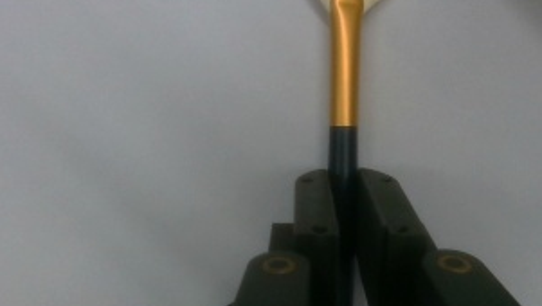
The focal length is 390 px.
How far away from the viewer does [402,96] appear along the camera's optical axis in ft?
0.359

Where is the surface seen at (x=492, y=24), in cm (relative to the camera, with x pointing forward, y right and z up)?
(10.5, 6.2, 3.6)

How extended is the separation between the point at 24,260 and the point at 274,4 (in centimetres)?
10.9

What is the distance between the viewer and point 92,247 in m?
0.124

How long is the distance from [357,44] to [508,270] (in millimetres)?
79

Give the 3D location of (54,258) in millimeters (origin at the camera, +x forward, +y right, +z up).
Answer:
(126, -67, -33)

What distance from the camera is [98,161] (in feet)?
0.401

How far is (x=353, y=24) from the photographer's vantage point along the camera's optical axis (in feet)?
0.296

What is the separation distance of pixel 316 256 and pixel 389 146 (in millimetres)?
54

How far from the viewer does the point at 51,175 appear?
124mm

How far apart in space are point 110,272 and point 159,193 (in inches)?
1.17

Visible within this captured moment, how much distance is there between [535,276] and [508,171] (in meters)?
0.033

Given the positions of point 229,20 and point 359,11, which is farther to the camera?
point 229,20

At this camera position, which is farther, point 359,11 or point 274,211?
point 274,211

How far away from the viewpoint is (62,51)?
0.401ft

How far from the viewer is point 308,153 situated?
4.47 inches

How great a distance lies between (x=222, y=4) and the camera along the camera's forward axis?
11.5cm

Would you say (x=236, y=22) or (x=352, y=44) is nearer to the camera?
(x=352, y=44)

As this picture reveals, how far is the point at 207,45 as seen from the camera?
11.6 centimetres

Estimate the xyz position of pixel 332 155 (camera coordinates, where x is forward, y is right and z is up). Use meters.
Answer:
(0.105, 0.017, -0.001)

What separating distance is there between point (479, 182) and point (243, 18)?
0.082 m
